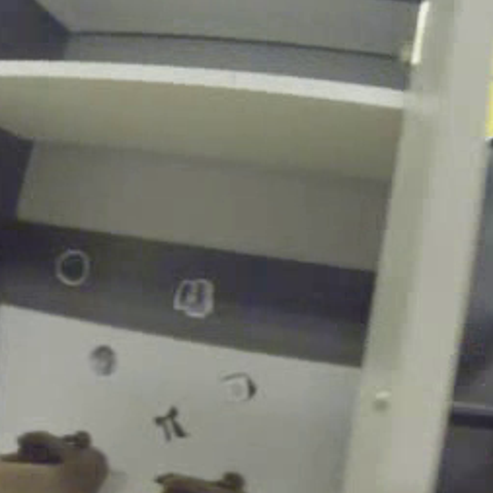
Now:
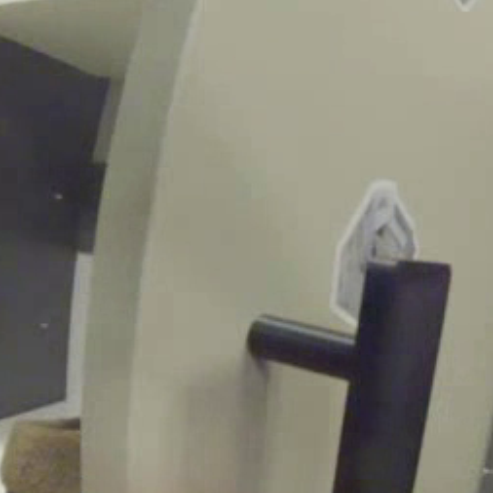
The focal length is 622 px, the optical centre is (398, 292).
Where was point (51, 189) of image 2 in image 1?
out of view
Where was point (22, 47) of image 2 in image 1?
out of view
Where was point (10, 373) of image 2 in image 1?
out of view
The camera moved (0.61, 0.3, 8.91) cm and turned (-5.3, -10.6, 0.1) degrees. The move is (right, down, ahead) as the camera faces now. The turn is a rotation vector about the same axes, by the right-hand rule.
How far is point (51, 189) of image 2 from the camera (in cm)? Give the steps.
Same point in image 1: out of view, so can't triangulate
Estimated depth ≈ 61.3 cm
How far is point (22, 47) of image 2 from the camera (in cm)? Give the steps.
Same point in image 1: out of view, so can't triangulate
Estimated depth ≈ 50.3 cm
